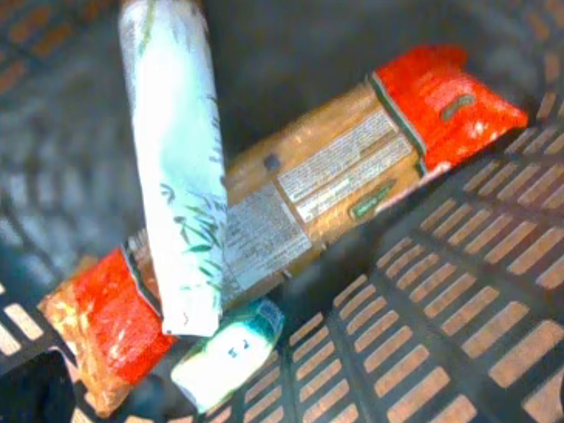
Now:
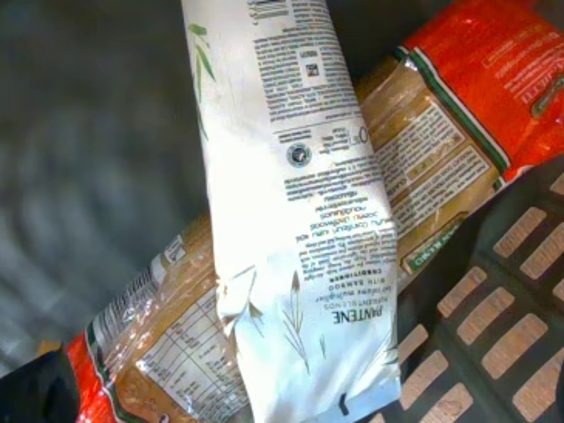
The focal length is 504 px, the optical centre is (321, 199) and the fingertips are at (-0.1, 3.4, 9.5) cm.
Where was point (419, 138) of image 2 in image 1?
[369, 130]
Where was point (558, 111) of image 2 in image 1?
[464, 124]
